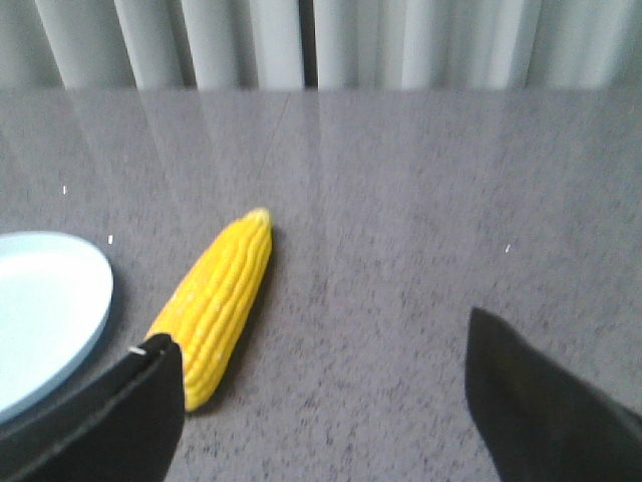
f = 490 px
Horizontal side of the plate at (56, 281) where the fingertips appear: right
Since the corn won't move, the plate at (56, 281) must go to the right in the image to meet it.
